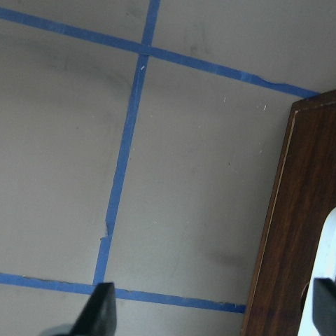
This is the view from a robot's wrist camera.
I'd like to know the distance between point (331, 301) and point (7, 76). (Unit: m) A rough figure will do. 0.31 metres
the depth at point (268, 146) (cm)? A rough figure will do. 34 centimetres
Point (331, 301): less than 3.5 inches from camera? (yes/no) no
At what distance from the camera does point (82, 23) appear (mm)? 313 millimetres
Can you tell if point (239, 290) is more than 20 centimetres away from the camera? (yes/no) yes
